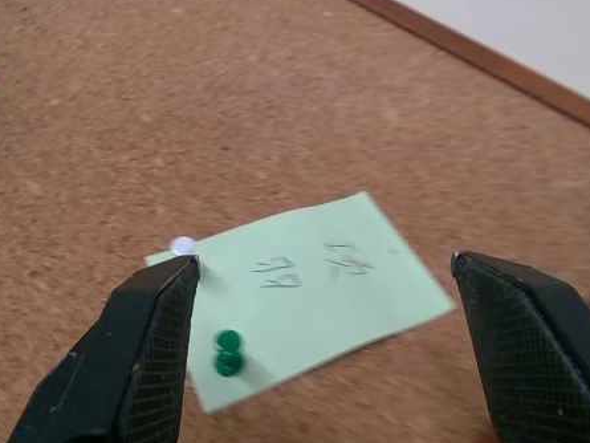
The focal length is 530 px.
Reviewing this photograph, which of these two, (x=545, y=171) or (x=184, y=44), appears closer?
(x=545, y=171)

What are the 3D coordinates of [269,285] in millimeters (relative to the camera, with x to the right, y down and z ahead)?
(-7, 18, 149)

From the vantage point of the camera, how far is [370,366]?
0.449ft

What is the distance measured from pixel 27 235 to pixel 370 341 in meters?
0.105

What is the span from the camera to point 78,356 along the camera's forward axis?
0.068 m

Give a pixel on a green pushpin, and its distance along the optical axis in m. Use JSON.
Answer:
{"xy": [227, 353], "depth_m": 0.126}

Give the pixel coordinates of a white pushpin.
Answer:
(182, 247)

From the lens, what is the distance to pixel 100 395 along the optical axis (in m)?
0.062

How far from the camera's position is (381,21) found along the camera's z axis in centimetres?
26.6

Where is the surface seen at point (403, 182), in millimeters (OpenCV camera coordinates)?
(38, -14, 186)

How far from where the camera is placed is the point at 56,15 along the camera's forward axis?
0.785 ft

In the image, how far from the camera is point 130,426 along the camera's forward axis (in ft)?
0.204

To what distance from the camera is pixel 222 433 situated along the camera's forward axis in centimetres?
12.1

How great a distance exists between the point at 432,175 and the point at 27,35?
7.26 inches

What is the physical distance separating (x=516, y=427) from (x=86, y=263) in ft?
0.385

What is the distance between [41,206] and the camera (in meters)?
0.161

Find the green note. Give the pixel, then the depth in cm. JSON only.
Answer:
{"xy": [302, 297], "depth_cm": 14.8}

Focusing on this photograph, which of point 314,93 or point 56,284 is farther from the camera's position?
point 314,93

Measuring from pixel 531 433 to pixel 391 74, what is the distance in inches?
7.23

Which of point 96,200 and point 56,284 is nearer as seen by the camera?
point 56,284
